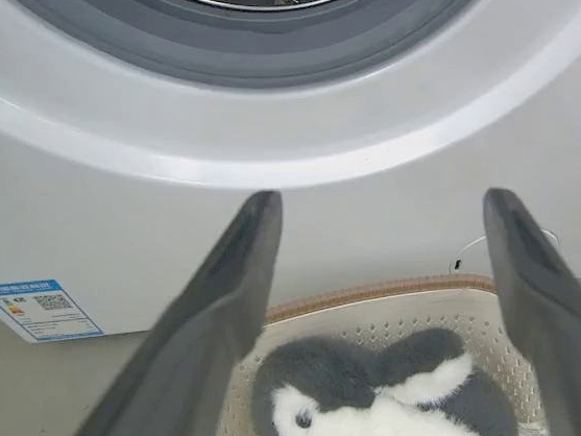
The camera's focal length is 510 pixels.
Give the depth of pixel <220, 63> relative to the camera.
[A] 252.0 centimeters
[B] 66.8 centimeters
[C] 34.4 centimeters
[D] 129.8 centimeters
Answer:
C
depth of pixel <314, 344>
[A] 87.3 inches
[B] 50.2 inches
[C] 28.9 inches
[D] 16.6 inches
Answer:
D
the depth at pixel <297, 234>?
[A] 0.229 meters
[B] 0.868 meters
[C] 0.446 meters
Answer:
C
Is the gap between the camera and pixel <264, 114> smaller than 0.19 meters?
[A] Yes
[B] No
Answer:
B
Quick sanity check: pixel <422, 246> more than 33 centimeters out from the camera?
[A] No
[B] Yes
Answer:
B
